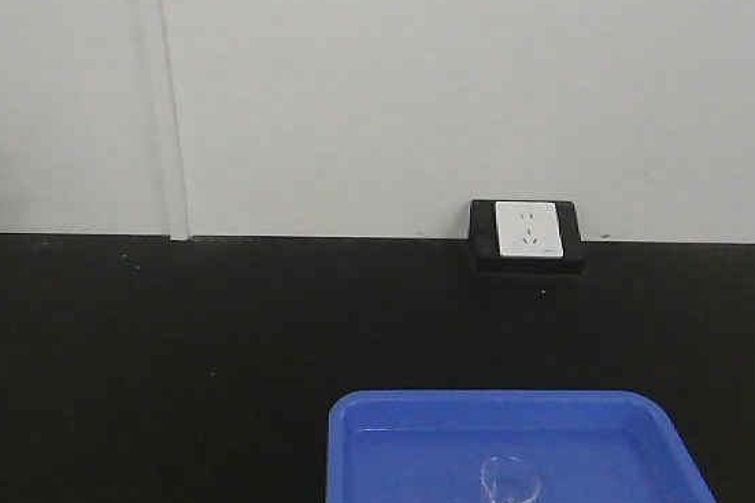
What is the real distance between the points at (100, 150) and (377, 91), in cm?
41.2
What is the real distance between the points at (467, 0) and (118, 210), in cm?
59.5
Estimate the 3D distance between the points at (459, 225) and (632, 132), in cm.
27.7
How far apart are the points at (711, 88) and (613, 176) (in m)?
0.174
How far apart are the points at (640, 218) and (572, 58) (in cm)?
28.1
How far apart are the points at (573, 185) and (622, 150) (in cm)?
8.4
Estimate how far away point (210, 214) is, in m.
1.012
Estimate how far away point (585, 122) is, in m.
0.939
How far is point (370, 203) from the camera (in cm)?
100.0
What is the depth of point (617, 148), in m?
0.963
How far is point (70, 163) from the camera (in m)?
0.990
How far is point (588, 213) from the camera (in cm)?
99.9
